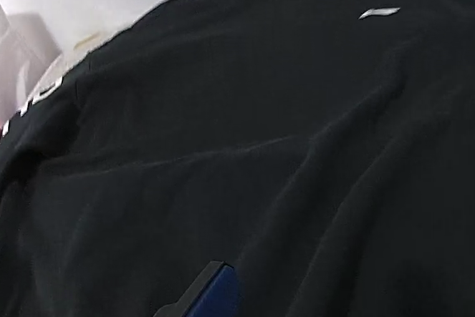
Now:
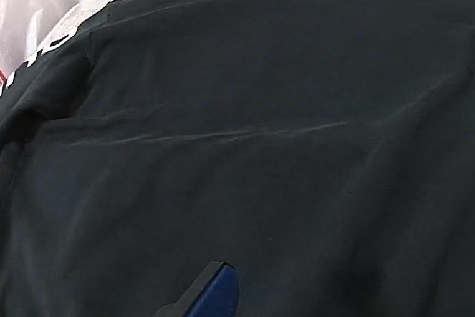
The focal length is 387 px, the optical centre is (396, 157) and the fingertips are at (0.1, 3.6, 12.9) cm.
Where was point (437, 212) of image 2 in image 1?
[365, 203]
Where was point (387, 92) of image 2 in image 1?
[327, 107]
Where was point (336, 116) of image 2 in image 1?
[285, 131]
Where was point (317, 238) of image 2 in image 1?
[266, 232]
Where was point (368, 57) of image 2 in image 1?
[311, 79]
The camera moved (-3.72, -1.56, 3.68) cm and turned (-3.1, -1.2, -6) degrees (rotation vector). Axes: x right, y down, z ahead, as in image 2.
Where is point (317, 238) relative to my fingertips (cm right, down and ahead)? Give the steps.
In image 1: (266, 232)
Lens distortion: too large to triangulate
Depth by eye ≈ 17.7 cm
Right of the camera = (x − centre x) × depth ÷ focal length = (317 − 396) × 17.7 ÷ 387 = -3.6 cm
Down from the camera = (y − centre y) × depth ÷ focal length = (238 − 157) × 17.7 ÷ 387 = 3.7 cm
From the fingertips = (right, down, depth) − fingertips = (-3.6, 3.7, 17.7) − (0.1, 3.6, 12.9) = (-3.7, 0.1, 4.8) cm
Is that point where the fingertips would close? no
